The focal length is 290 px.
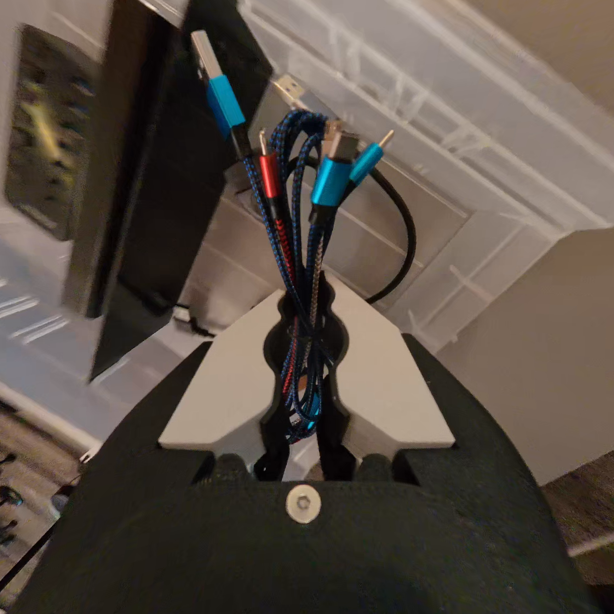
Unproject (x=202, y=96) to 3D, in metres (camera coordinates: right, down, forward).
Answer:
(-0.042, -0.083, 0.114)

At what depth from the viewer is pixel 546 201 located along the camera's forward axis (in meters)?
0.099

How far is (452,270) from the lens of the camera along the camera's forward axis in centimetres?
14.9

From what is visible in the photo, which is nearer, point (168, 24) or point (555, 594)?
point (555, 594)

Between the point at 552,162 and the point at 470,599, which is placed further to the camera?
the point at 552,162

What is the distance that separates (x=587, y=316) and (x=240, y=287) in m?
0.217

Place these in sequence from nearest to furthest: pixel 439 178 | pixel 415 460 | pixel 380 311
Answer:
pixel 415 460
pixel 439 178
pixel 380 311

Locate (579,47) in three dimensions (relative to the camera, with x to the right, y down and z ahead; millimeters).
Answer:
(118, -112, 128)

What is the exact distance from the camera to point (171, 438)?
0.064 meters

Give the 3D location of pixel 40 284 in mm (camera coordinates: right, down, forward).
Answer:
(-192, -15, 203)

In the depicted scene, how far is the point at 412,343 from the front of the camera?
0.093 m

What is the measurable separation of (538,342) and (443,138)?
14.9 centimetres

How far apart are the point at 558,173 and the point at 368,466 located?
3.60 inches

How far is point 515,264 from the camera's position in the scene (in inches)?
4.84

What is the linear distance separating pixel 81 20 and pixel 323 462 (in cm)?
29.1

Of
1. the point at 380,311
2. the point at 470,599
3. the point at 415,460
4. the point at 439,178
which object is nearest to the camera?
the point at 470,599

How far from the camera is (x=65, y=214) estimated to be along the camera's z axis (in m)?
0.183

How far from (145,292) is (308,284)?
0.104m

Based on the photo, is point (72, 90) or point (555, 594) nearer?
point (555, 594)

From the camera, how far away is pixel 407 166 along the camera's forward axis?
15.7 centimetres

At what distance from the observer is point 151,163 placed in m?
0.111

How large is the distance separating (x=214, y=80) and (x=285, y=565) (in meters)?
0.126

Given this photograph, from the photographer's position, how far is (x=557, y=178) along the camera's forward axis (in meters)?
0.082
